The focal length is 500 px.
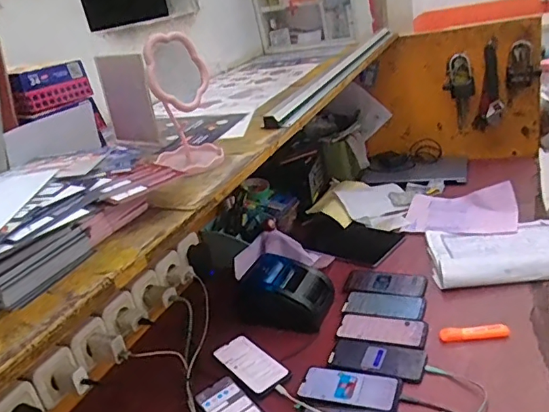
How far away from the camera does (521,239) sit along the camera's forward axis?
3.922ft

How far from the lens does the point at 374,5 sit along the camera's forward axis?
164.1 centimetres

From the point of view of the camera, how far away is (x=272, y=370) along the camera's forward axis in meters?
0.911

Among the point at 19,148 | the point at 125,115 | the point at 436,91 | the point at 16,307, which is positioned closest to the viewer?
the point at 16,307

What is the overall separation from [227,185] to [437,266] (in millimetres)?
658

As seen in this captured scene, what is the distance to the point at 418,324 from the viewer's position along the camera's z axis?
961 mm

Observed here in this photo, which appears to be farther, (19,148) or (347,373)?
(347,373)

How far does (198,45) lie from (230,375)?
993 millimetres

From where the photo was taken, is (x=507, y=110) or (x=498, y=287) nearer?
(x=498, y=287)

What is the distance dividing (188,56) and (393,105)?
4.000 ft

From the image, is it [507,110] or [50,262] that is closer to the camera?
[50,262]

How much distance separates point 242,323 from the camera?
1011 mm

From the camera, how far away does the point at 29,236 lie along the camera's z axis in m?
0.429

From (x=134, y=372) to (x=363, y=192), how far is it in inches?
34.71

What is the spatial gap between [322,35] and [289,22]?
5.16 inches

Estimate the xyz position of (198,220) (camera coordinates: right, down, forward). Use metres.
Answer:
(-0.090, 0.017, 0.589)

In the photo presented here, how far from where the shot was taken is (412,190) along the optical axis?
1530 mm

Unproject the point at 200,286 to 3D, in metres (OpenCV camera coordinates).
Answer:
(-0.160, 0.173, 1.077)

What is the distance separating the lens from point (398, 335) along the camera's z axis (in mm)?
941

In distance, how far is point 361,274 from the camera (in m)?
1.149

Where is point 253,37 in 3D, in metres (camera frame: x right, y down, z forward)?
(-0.071, -0.564, 1.671)

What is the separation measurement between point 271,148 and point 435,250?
62.0cm

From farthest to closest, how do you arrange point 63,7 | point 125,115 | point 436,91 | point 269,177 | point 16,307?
point 436,91 → point 269,177 → point 63,7 → point 125,115 → point 16,307
